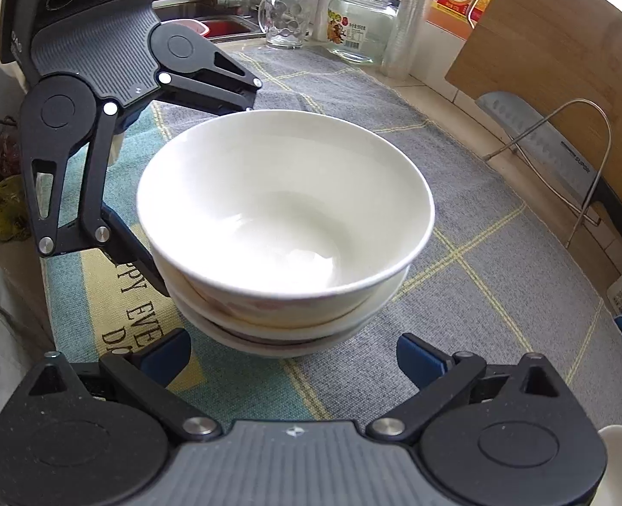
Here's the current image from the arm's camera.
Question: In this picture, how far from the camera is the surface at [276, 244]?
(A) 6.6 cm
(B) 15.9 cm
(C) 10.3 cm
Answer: B

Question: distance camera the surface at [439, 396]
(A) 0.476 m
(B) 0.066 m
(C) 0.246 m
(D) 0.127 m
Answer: B

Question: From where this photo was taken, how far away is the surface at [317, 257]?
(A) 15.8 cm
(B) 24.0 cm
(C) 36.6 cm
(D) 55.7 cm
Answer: A

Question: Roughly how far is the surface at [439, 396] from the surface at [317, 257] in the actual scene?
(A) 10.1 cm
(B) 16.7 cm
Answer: A

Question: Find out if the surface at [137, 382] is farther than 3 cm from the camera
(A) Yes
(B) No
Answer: A

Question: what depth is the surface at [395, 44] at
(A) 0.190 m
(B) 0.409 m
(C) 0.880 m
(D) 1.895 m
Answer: B

